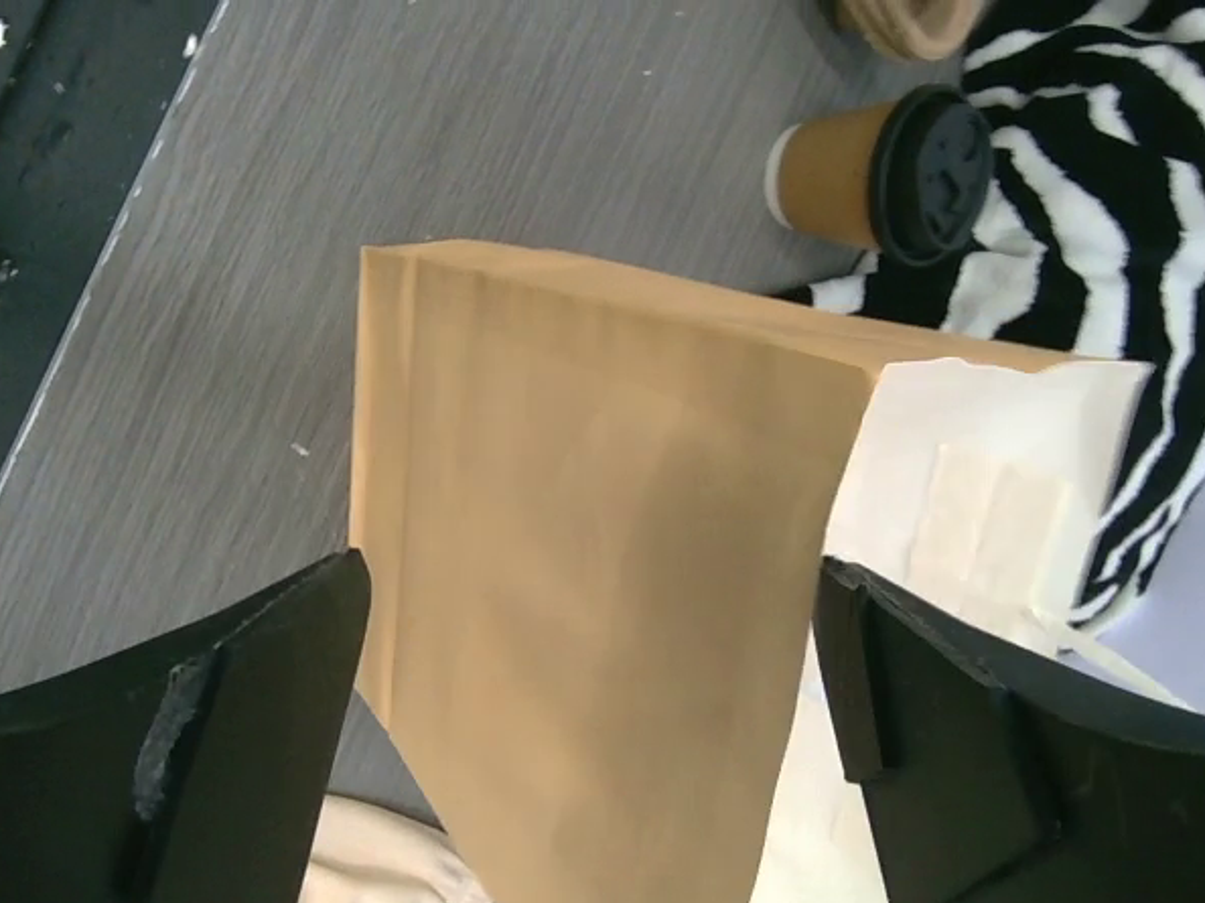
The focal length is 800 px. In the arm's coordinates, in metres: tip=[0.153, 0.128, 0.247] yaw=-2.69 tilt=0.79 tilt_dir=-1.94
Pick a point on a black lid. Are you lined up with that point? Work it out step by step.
Black lid: pixel (934, 157)
Spot straight below the gripper: (252, 360)
Gap right in the image: about 0.303 m
Gap up in the image: about 0.083 m
Image right, in the arm's axes = (cos(yaw), sin(yaw)) = (cos(-2.69), sin(-2.69)) = (-0.900, -0.436)
Image up, in the arm's axes = (-sin(yaw), cos(yaw)) = (0.436, -0.900)
Move = gap right * image right + gap up * image up = 0.303 * (-0.900, -0.436) + 0.083 * (0.436, -0.900) = (-0.237, -0.207) m
Goal = tip + move = (0.153, 0.128) + (-0.237, -0.207) = (-0.084, -0.079) m
Distance to move = sqrt((-0.237)^2 + (-0.207)^2) = 0.315 m
Lined up (within 0.02 m)? 0.315 >= 0.02, so no
